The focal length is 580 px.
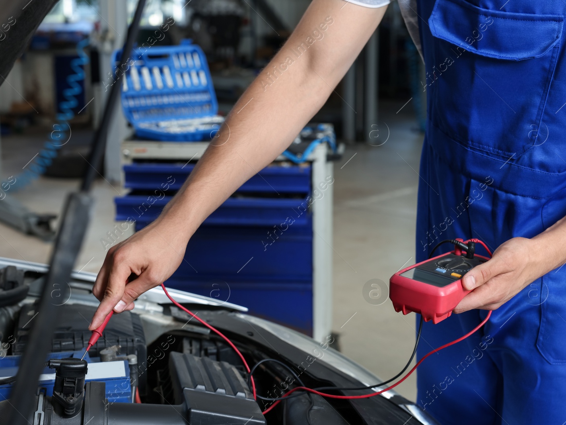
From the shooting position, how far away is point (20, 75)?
7.28 metres

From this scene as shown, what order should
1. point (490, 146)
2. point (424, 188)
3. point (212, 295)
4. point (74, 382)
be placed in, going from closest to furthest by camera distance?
point (74, 382)
point (490, 146)
point (424, 188)
point (212, 295)

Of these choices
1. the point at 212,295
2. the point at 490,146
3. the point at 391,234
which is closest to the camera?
the point at 490,146

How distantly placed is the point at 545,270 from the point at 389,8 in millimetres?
8960

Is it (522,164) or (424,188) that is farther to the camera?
(424,188)

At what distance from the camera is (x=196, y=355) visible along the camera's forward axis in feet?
3.79

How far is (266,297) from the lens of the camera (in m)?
2.12

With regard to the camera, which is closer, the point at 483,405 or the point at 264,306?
the point at 483,405

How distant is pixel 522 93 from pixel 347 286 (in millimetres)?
2189

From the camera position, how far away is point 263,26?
382 inches

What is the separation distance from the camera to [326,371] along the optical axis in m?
1.09

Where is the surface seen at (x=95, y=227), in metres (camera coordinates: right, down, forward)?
(-1.26, 0.10, 3.90)

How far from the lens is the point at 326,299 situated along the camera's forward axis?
2.24 m

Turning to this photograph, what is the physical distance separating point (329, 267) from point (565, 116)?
4.78 ft

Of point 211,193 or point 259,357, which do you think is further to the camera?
point 259,357

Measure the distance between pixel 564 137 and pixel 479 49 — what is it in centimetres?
19

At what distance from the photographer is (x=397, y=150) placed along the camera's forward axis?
20.4 feet

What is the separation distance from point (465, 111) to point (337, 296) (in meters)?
2.05

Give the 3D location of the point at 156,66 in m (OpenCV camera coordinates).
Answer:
(-0.51, -0.59, 2.34)

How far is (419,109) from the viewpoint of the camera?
698cm

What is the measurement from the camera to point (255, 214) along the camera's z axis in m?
2.01

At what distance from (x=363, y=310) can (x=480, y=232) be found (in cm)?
187

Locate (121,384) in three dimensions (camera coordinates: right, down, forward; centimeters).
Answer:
(-24, 26, 88)
